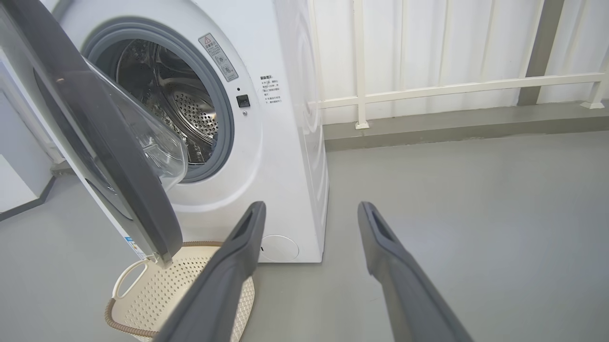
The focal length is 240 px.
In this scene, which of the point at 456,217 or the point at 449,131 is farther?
the point at 449,131

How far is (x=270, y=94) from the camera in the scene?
0.395 metres

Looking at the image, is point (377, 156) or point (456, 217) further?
point (377, 156)

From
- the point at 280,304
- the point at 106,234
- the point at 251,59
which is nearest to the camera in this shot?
the point at 251,59

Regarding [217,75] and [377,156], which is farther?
[377,156]

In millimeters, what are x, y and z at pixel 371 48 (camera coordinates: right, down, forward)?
(308, -549, 1044)

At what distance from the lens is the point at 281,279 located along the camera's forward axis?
1.990 feet

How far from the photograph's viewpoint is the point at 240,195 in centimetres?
52.0

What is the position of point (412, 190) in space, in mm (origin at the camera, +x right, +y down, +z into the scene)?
(396, 78, 847)

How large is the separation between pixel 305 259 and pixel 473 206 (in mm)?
551

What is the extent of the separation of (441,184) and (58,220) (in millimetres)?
1690

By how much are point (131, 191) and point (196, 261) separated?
44.5cm

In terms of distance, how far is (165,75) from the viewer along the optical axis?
67.6cm

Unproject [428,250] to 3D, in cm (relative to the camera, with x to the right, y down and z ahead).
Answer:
(33.0, 21.3, 60.7)

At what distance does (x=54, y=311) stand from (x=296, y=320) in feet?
2.364

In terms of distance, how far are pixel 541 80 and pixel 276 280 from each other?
4.352 feet

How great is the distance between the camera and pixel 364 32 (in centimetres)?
101.4

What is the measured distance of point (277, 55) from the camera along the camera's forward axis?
0.362 m

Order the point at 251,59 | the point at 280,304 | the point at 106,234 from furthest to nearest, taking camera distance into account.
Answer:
the point at 106,234 → the point at 280,304 → the point at 251,59

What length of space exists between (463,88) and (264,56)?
107.5 cm

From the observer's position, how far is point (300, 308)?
52.7 centimetres

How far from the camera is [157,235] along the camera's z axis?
0.867 ft

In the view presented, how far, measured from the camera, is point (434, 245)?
61.8 cm
